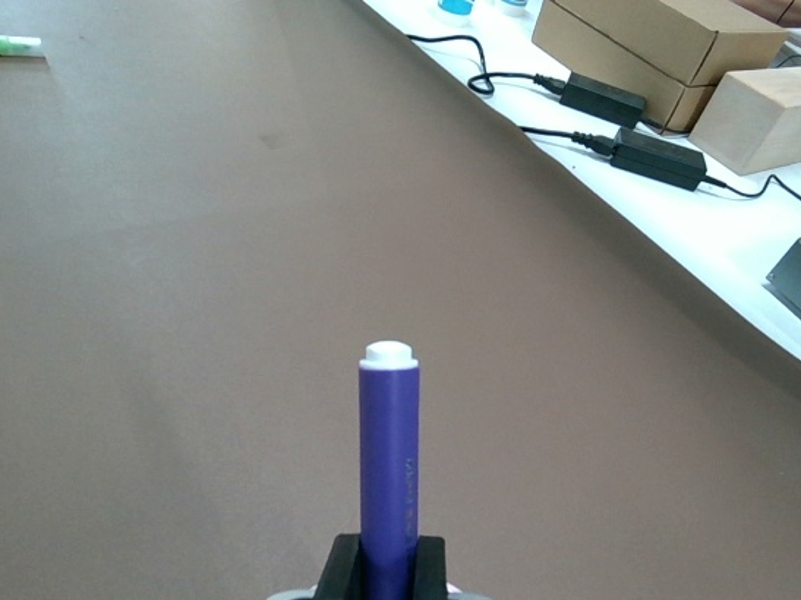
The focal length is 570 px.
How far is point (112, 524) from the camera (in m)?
0.267
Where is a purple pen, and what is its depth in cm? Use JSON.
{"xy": [387, 369], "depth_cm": 14.1}
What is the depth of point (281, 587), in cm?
26.5
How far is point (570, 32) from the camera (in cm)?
79.9
